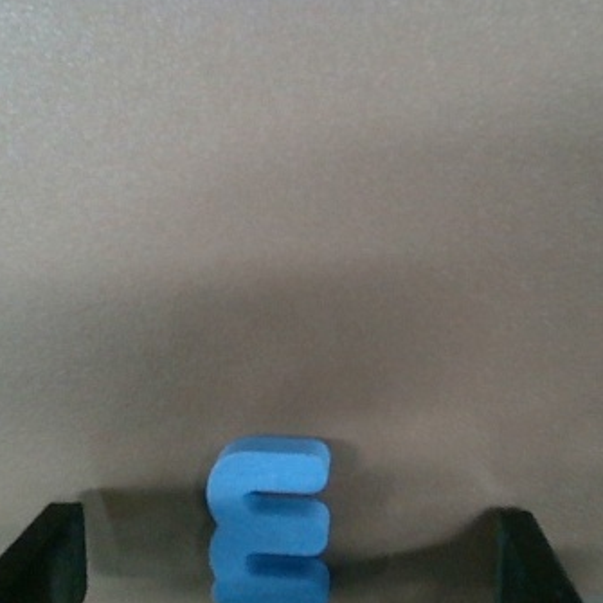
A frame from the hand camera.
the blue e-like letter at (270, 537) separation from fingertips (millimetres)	28
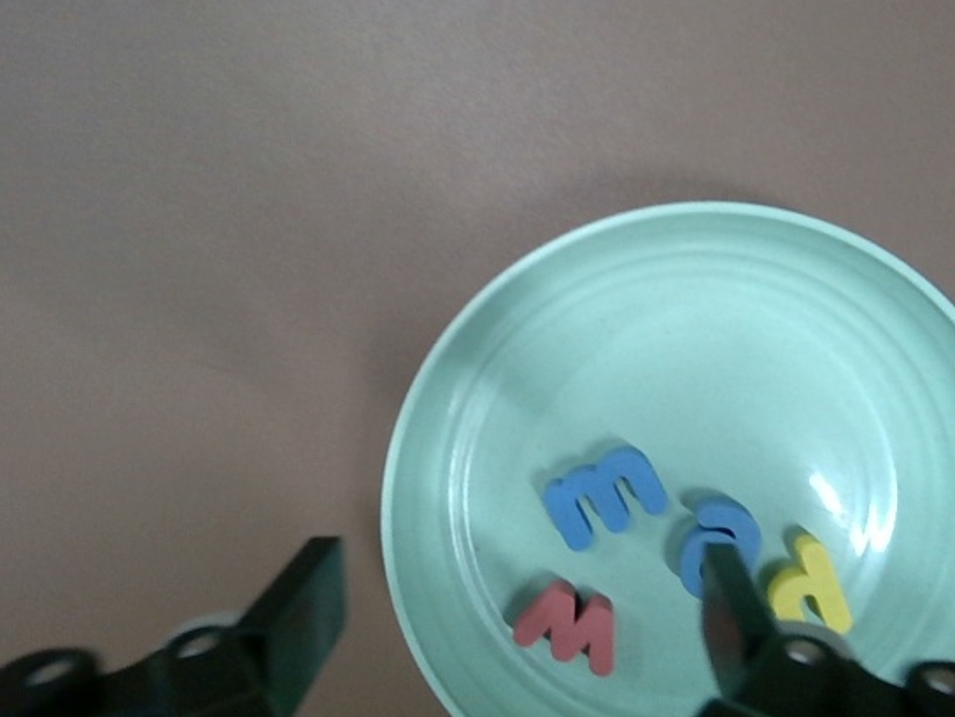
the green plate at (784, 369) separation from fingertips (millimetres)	113
